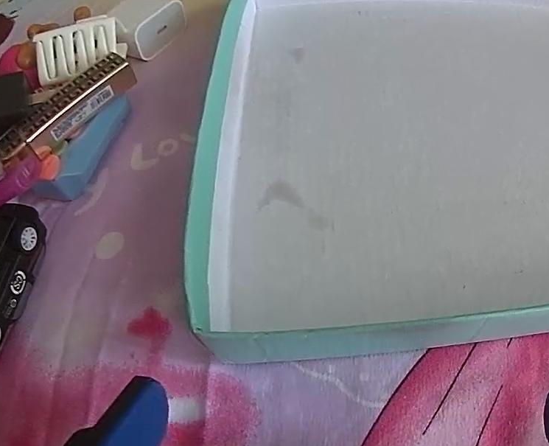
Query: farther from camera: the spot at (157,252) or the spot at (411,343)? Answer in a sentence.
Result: From the camera's viewpoint, the farther of the spot at (157,252) and the spot at (411,343) is the spot at (157,252).
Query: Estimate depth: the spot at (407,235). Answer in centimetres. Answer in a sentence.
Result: The spot at (407,235) has a depth from the camera of 16.7 centimetres.
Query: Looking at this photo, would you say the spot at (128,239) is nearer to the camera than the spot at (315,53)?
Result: Yes.
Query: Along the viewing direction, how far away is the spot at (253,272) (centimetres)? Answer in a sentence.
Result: The camera sees the spot at (253,272) at a depth of 16.9 centimetres.
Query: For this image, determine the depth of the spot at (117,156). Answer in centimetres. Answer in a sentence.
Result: Relative to the camera, the spot at (117,156) sits at a depth of 22.0 centimetres.
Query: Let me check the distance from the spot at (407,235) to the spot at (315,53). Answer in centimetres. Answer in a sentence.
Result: The real-world distance between the spot at (407,235) and the spot at (315,53) is approximately 12.3 centimetres.
